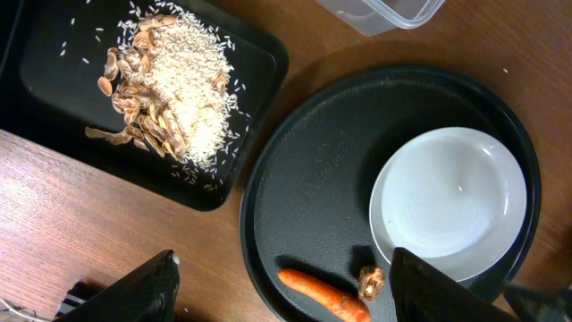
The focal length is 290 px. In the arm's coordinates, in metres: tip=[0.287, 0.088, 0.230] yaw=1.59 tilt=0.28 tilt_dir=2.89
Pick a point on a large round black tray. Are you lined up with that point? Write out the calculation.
Large round black tray: pixel (331, 148)
Going straight down, the gripper lands at: (269, 154)
Error right in the image ~ 0.070 m
Error up in the image ~ 0.006 m
Image right, in the arm's axes = (cos(yaw), sin(yaw)) = (cos(1.59), sin(1.59)) = (-0.019, 1.000)
Image up, in the arm's axes = (-sin(yaw), cos(yaw)) = (-1.000, -0.019)
Move = error right * image right + error up * image up = 0.070 * (-0.019, 1.000) + 0.006 * (-1.000, -0.019) = (-0.007, 0.070) m
New position = tip + move = (0.287, 0.088) + (-0.007, 0.070) = (0.280, 0.158) m
Distance to move = sqrt((-0.007)**2 + 0.070**2) = 0.070 m
Lined up (within 0.02 m)? 0.070 >= 0.02, so no
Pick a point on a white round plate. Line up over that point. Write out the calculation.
White round plate: pixel (448, 202)
Going straight down, the gripper lands at: (269, 154)
Error right in the image ~ 0.221 m
Error up in the image ~ -0.063 m
Image right, in the arm's axes = (cos(yaw), sin(yaw)) = (cos(1.59), sin(1.59)) = (-0.019, 1.000)
Image up, in the arm's axes = (-sin(yaw), cos(yaw)) = (-1.000, -0.019)
Move = error right * image right + error up * image up = 0.221 * (-0.019, 1.000) + (-0.063) * (-1.000, -0.019) = (0.059, 0.222) m
New position = tip + move = (0.287, 0.088) + (0.059, 0.222) = (0.346, 0.310) m
Distance to move = sqrt(0.059**2 + 0.222**2) = 0.230 m
Already lined up (within 0.02 m)? 0.230 >= 0.02, so no
